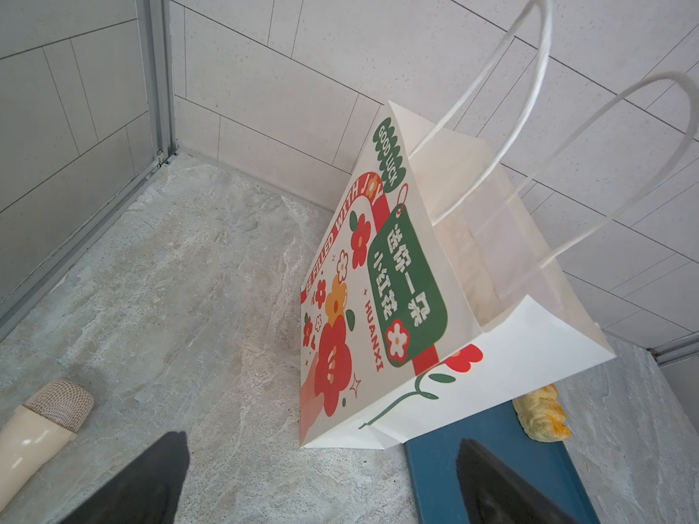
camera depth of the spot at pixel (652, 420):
0.639 m.
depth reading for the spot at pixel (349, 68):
0.459 m.
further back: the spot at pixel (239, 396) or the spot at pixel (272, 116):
The spot at pixel (272, 116).
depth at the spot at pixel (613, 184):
0.560 m.
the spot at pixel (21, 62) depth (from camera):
0.272 m.
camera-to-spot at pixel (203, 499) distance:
0.263 m.
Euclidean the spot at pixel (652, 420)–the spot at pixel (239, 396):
0.819 m.
